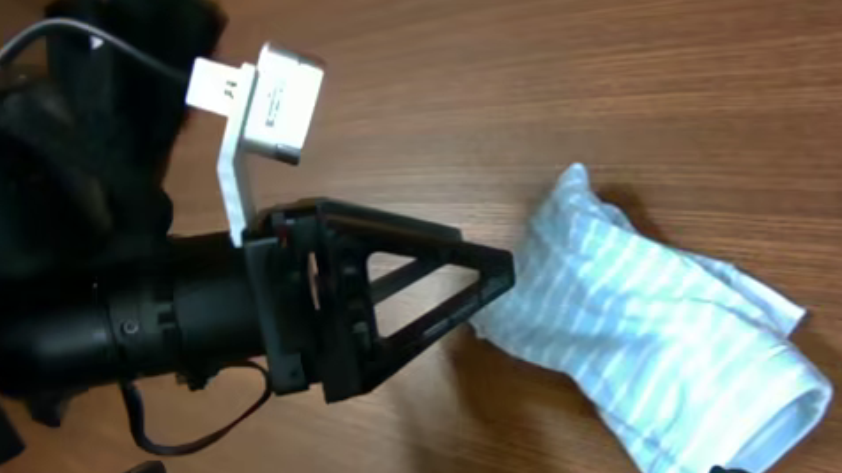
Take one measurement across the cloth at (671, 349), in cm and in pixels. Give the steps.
True size ≈ 15.2 cm
Opposite edges: (530, 221), (784, 452)
Apparent size = √((784 - 530)² + (452 - 221)²) = 343 px
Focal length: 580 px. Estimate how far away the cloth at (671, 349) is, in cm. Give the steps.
Depth = focal length · true size / apparent size = 580 · 15.2 / 343 = 25.7 cm
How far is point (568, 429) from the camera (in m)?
0.300
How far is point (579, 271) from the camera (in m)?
0.272
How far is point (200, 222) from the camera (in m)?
0.508
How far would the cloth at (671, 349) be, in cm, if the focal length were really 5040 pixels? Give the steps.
Depth = focal length · true size / apparent size = 5040 · 15.2 / 343 = 223.3 cm
